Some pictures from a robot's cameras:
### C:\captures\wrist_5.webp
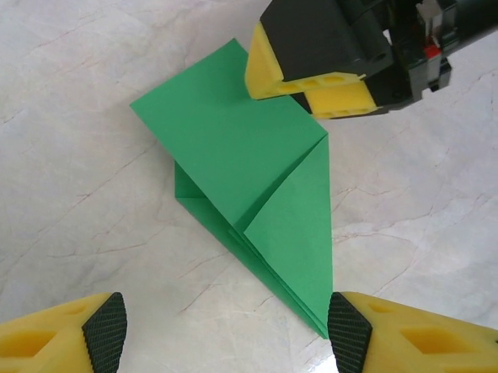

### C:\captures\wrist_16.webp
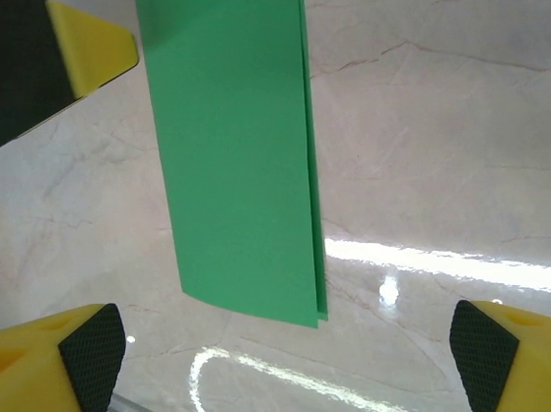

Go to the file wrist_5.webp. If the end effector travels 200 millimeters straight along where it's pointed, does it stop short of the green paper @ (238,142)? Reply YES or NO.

NO

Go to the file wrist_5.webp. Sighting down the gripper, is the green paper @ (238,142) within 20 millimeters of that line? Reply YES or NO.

YES

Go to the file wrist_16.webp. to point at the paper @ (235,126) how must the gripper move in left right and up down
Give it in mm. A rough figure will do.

left by 24 millimeters / up by 10 millimeters

